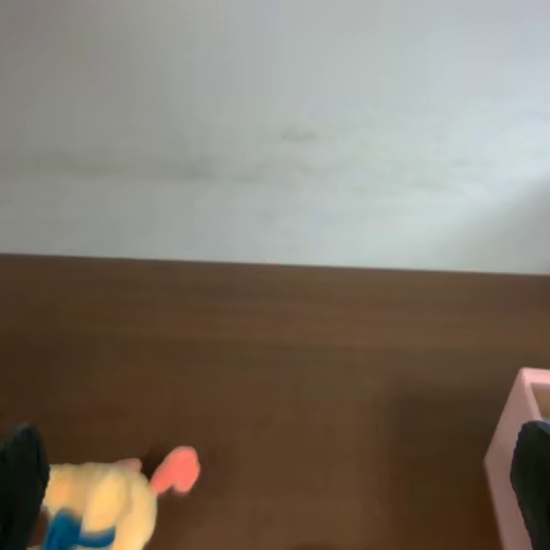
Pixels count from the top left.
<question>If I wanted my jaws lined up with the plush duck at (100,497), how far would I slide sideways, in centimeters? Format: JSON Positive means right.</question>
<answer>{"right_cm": -10.7}</answer>
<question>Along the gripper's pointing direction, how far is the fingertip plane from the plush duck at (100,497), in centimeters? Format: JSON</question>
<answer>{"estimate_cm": 13.1}</answer>
